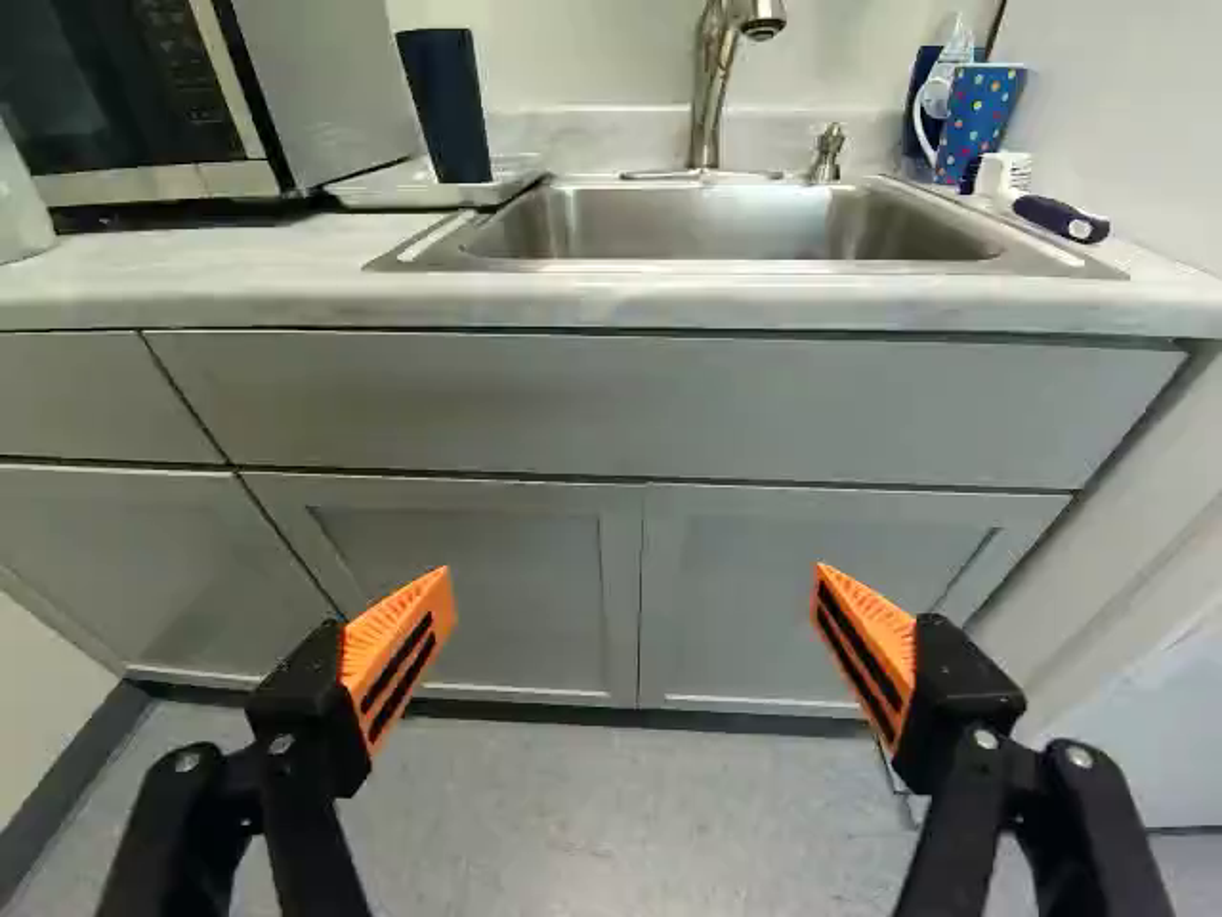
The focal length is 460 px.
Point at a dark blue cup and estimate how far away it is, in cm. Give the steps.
Position in the image: (440, 56)
Opposite edges: (416, 110), (480, 101)
Size in the image = √((480 − 416)² + (110 − 101)²) = 65 px
Physical size ≈ 7.6 cm
Depth = focal length × physical size / size in the image = 460 × 7.6 / 65 = 53.8 cm
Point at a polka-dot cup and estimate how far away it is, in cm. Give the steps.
Position in the image: (986, 90)
Opposite edges: (949, 117), (1005, 130)
Size in the image = √((1005 − 949)² + (130 − 117)²) = 57 px
Physical size ≈ 7.6 cm
Depth = focal length × physical size / size in the image = 460 × 7.6 / 57 = 61.3 cm
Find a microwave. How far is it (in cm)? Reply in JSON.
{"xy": [134, 100], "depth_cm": 44.8}
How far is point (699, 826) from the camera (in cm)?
76.1
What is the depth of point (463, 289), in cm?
35.5
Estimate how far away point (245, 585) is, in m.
0.657
